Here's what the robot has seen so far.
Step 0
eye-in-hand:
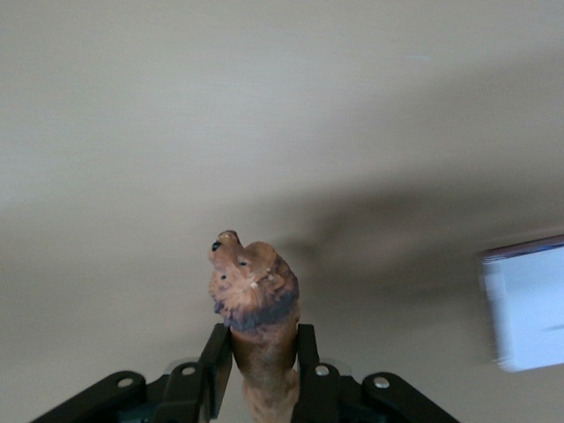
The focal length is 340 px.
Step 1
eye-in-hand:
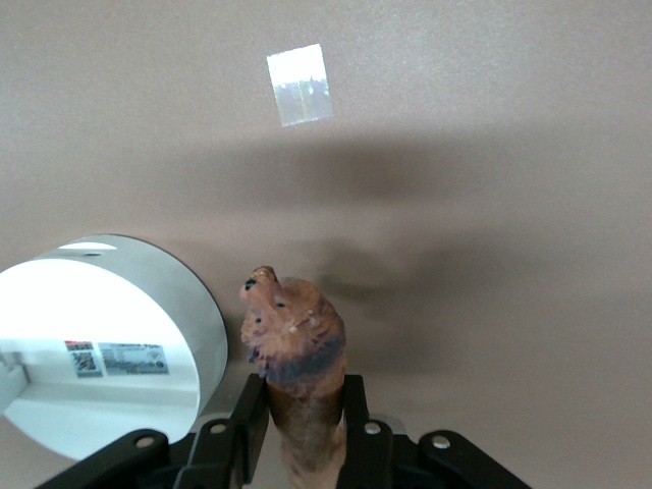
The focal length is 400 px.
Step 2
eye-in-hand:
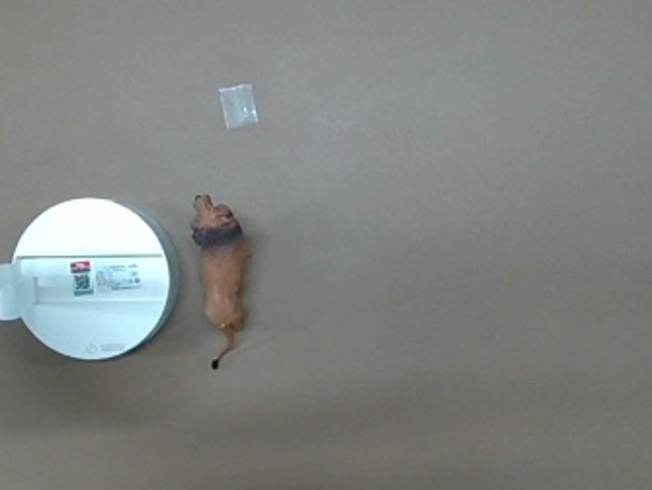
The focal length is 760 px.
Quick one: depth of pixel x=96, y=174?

The camera sees pixel x=96, y=174 at a depth of 568 millimeters.

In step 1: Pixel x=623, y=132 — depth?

The camera sees pixel x=623, y=132 at a depth of 160 millimeters.

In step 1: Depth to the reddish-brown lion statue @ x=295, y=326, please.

The estimated depth of the reddish-brown lion statue @ x=295, y=326 from the camera is 137 millimeters.

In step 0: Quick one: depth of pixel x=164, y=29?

The distance from the camera to pixel x=164, y=29 is 227 millimeters.

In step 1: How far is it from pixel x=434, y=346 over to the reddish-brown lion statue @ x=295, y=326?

Measured point to point, pixel x=434, y=346 and the reddish-brown lion statue @ x=295, y=326 are 94 millimeters apart.

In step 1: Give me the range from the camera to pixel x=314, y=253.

The distance between the lens and pixel x=314, y=253 is 192 millimeters.

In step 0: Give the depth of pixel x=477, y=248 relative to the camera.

The camera's distance to pixel x=477, y=248 comes out to 241 millimeters.

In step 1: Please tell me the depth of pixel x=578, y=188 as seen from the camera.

Pixel x=578, y=188 has a depth from the camera of 169 millimeters.

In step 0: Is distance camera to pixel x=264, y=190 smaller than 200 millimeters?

no

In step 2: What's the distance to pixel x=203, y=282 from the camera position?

The distance between the lens and pixel x=203, y=282 is 520 millimeters.

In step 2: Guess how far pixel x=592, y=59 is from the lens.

The photo places pixel x=592, y=59 at a depth of 566 millimeters.

